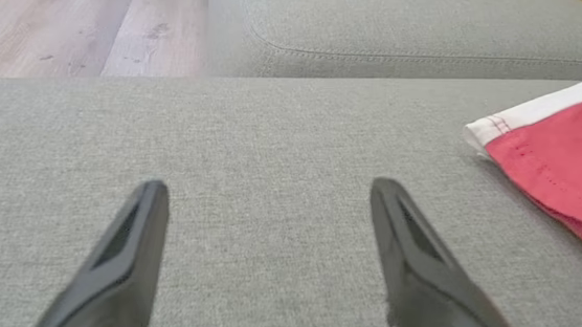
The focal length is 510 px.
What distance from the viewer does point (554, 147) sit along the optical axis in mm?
250

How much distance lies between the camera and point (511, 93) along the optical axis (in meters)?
0.380

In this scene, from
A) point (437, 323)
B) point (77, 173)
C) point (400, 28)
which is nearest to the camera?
point (437, 323)

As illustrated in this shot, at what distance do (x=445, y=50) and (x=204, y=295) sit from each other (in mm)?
470

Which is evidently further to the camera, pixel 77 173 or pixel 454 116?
pixel 454 116

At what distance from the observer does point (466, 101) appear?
0.356 m

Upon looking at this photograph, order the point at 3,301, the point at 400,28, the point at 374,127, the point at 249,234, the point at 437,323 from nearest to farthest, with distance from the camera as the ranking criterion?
the point at 437,323
the point at 3,301
the point at 249,234
the point at 374,127
the point at 400,28

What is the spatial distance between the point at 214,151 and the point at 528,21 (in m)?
0.519

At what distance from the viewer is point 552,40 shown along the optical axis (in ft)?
1.993

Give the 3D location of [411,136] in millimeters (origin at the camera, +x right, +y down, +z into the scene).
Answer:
(69, -15, 295)

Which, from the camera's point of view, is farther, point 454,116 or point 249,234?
point 454,116

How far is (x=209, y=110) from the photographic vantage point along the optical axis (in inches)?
12.20

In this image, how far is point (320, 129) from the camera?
294 mm

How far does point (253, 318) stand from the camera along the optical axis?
175 mm

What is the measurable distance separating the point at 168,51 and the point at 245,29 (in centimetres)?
81.0

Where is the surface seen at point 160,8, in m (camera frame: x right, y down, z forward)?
(-0.429, -0.509, 1.653)

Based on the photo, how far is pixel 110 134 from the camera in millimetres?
271

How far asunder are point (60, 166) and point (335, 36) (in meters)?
0.384

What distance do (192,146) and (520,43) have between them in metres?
0.472

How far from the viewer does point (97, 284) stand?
0.242 ft

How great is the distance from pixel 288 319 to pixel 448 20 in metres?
0.519

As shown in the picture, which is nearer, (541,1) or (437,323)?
(437,323)

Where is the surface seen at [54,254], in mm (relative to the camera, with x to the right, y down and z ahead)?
(-90, 35, 191)
